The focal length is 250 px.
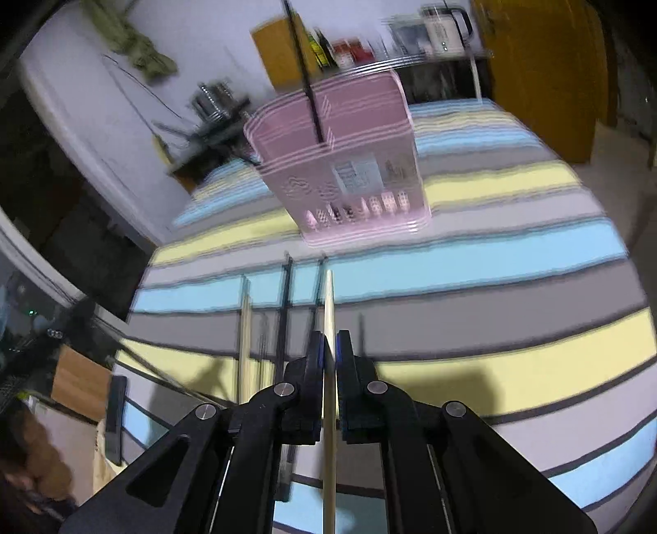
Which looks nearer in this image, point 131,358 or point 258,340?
point 258,340

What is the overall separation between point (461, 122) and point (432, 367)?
0.385 metres

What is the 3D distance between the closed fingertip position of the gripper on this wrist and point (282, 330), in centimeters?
10.7

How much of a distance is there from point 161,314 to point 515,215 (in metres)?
0.476

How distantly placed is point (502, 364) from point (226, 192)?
0.524 m

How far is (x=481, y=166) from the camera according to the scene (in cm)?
24.3

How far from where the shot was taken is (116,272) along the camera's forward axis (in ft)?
7.810

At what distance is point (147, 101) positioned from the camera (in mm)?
994

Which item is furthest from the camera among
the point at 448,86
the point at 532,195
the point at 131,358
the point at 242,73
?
the point at 242,73

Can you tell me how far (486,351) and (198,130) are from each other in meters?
1.488

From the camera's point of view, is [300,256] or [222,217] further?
[222,217]

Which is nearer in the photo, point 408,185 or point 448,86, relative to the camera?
point 408,185

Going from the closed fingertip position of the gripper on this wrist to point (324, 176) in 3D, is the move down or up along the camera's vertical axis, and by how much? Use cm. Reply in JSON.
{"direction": "up", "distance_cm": 12.0}

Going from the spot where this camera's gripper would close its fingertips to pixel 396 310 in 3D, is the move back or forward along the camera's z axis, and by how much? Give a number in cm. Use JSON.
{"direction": "forward", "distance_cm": 6.5}

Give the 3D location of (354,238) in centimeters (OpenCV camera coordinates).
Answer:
(2.8, -3.7, 25.4)

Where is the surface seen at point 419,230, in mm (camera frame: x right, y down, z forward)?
(89, -43, 229)

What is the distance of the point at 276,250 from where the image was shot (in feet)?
0.969

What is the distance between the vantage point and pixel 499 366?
13.8 cm

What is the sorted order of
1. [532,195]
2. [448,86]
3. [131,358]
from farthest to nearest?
[448,86] → [131,358] → [532,195]

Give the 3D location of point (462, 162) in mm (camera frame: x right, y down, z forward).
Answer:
(168, -141, 259)

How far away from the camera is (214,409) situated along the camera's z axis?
65 mm

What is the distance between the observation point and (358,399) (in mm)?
75

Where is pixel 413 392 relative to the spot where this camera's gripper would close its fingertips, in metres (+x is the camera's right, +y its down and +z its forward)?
(0.059, 0.045, 0.026)

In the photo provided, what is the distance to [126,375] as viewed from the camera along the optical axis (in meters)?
0.294

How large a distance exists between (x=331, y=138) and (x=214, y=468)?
0.243 meters

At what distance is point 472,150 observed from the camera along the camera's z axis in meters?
0.263

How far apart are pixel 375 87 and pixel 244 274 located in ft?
0.839
